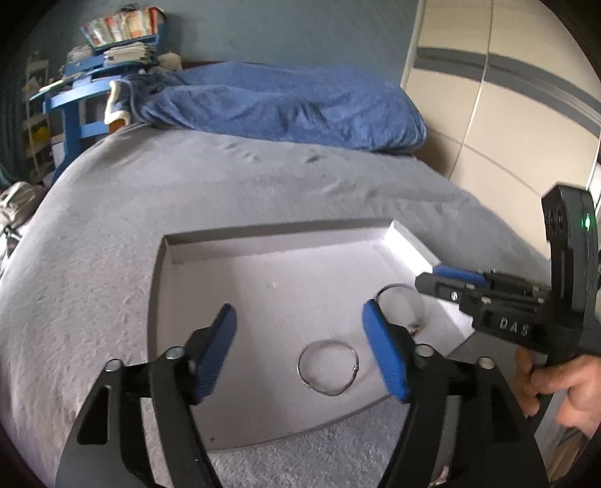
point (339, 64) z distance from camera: 132.3 centimeters
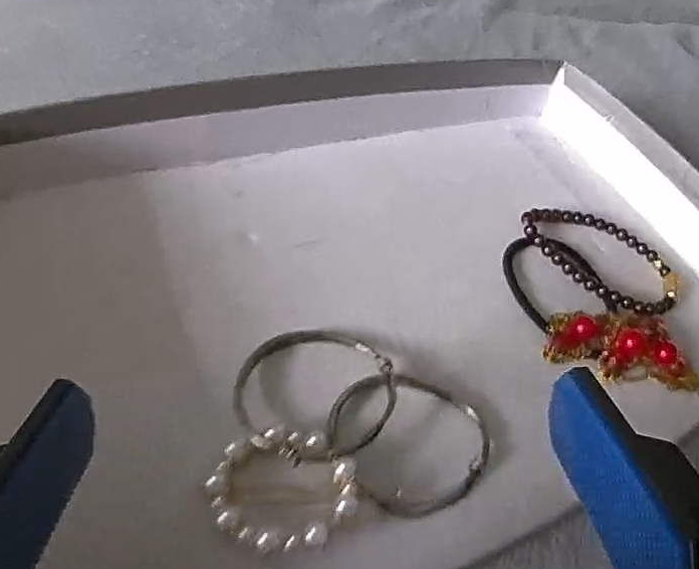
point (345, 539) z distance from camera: 15.6 centimeters
